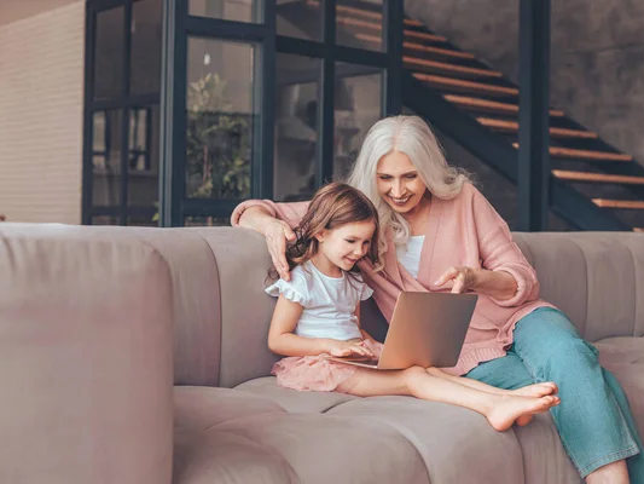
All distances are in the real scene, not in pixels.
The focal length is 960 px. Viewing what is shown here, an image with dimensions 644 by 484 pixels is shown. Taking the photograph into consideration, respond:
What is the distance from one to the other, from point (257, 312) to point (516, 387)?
0.70 m

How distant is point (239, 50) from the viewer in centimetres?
477

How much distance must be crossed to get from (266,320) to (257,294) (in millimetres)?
72

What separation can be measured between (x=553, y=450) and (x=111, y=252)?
1237mm

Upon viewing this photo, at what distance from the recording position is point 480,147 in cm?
631

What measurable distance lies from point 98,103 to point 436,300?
6339 millimetres

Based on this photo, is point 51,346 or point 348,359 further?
point 348,359

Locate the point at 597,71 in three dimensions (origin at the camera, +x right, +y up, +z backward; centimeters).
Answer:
(208, 128, -725)

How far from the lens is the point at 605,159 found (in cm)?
678

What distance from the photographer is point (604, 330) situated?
3.64m

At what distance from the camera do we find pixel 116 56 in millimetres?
7702

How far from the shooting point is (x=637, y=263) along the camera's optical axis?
3818 millimetres

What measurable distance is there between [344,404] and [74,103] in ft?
22.7

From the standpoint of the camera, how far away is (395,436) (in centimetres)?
194

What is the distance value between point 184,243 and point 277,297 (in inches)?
11.5

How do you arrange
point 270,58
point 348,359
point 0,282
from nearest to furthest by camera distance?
point 0,282
point 348,359
point 270,58

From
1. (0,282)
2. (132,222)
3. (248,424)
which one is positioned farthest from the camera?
(132,222)

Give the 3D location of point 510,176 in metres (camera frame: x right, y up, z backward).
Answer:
(1.22, 0.43, -6.21)

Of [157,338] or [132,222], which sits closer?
[157,338]

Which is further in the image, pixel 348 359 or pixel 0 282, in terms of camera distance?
pixel 348 359

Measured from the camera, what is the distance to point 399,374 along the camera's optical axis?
2.33 metres

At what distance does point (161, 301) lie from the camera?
4.78 ft

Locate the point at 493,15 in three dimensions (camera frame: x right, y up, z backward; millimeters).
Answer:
(1408, 1860, -7888)
